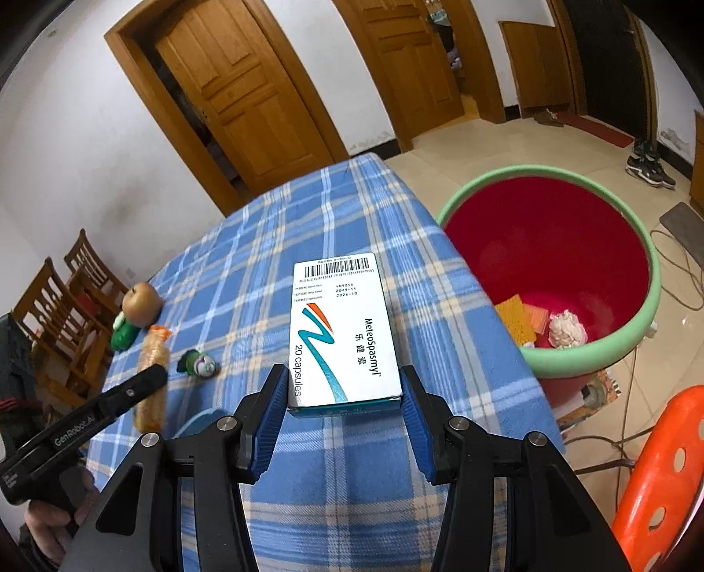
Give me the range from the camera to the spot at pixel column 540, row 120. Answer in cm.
around 134.9 cm
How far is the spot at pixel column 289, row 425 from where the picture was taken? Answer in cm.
around 16.0 cm
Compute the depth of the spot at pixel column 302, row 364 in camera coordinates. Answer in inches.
around 4.6 in
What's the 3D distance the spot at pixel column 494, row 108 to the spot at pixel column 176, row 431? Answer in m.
around 2.474 m
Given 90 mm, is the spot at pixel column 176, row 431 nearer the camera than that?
no
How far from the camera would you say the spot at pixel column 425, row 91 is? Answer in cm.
around 162.4 cm
